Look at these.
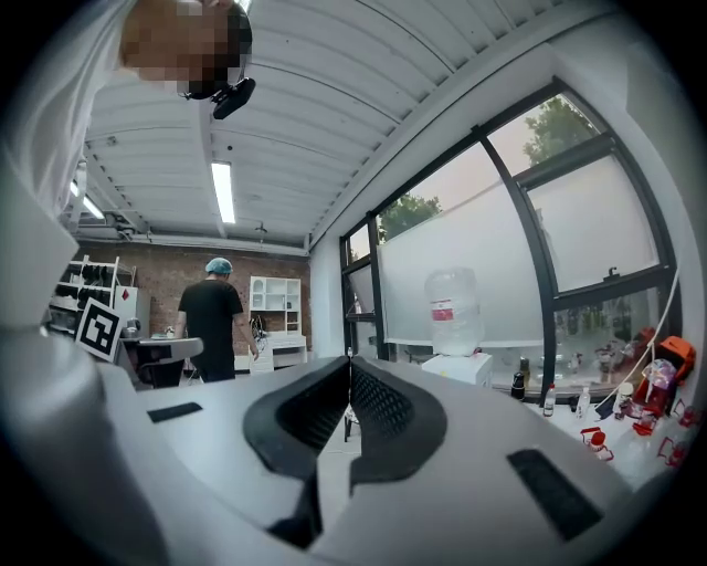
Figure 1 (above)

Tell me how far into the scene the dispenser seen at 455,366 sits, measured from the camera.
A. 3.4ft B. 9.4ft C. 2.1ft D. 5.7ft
C
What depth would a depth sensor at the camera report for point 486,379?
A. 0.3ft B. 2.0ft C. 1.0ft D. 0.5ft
B
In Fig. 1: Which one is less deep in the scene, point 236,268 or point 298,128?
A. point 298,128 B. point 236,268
A
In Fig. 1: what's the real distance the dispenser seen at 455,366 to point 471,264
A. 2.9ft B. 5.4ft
A
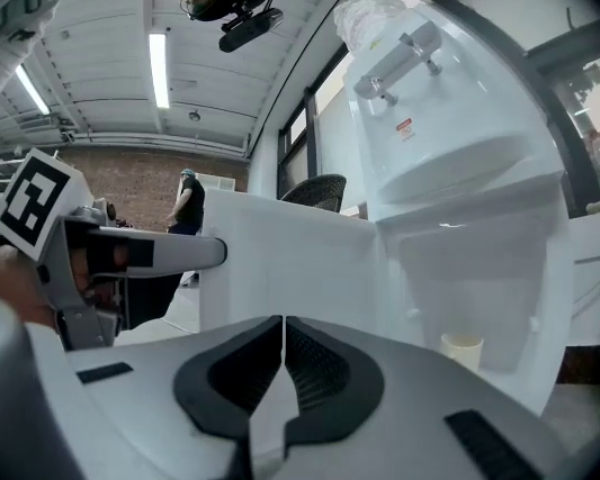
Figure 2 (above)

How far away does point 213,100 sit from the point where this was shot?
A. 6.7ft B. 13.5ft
A
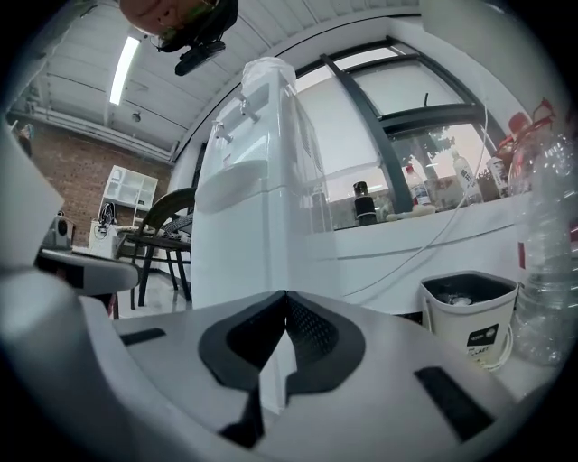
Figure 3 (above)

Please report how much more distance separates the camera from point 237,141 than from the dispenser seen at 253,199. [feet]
0.4ft
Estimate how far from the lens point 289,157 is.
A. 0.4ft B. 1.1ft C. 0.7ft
C
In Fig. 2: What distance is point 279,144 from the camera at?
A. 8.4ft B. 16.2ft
A
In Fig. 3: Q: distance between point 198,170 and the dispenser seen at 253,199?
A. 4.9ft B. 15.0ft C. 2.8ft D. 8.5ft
D
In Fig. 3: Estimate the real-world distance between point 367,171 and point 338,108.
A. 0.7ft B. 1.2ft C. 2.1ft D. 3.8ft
C
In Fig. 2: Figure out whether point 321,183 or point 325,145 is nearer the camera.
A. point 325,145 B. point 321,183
B
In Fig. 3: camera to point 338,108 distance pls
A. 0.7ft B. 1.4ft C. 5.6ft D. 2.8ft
D
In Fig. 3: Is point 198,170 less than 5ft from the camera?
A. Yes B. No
B
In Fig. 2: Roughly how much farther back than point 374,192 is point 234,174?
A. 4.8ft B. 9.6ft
B
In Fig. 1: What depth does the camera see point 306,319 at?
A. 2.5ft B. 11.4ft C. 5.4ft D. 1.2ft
B
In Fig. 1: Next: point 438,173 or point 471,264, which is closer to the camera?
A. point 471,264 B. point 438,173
A
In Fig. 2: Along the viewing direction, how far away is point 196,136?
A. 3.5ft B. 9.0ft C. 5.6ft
B
